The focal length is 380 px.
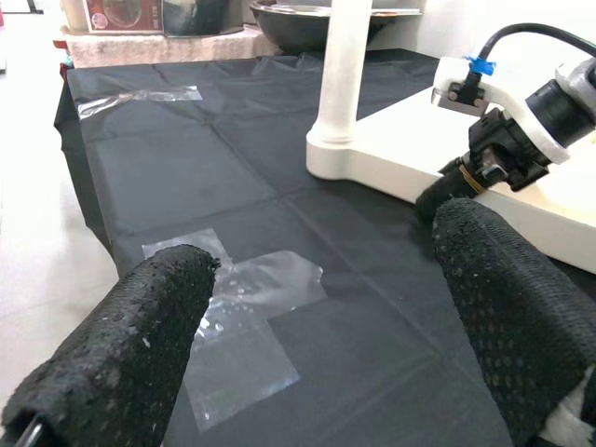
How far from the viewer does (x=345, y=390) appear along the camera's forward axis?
193mm

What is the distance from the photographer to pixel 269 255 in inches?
11.09

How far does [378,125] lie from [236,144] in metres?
0.169

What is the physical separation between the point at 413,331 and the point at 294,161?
0.783 ft

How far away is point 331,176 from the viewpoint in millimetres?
382

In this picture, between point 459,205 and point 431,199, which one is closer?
point 459,205

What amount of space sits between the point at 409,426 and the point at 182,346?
14.4 cm

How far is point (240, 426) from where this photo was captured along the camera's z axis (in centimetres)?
17.6

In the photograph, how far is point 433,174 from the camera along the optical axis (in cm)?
32.7

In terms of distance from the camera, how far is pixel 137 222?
0.311 meters

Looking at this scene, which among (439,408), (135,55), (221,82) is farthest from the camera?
(135,55)

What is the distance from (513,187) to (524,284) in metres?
0.255

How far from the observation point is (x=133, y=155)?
40.7 cm

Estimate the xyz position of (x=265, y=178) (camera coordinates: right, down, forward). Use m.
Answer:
(-0.031, -0.044, 0.381)

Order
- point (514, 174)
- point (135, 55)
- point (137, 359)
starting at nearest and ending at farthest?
1. point (137, 359)
2. point (514, 174)
3. point (135, 55)

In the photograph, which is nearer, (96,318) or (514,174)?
(96,318)

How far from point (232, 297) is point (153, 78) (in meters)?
0.543

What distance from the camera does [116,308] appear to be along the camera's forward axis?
0.215 feet

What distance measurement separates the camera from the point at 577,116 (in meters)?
0.240

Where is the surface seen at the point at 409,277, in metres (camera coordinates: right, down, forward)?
(0.080, 0.039, 0.266)

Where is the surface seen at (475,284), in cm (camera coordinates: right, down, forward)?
(3.7, 1.3, 7.8)

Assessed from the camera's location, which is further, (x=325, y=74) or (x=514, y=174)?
(x=325, y=74)

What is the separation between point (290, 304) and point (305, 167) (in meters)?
0.195
